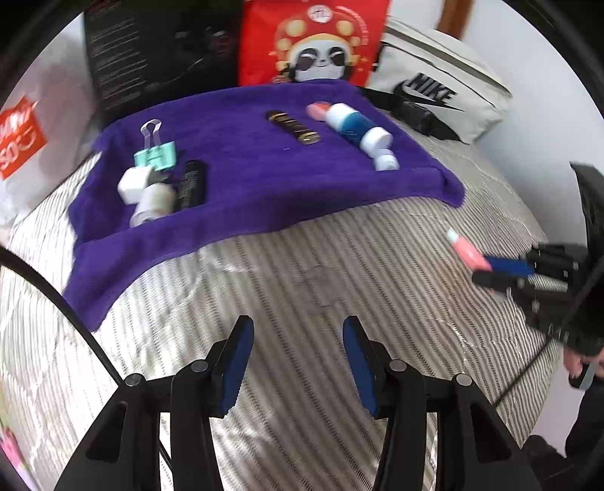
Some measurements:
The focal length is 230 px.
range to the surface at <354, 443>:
0.11 meters.
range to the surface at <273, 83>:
0.26 meters.
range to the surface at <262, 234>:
0.17 meters.
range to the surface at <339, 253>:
0.17 meters.
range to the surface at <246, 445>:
0.10 meters.
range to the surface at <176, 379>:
0.07 meters.
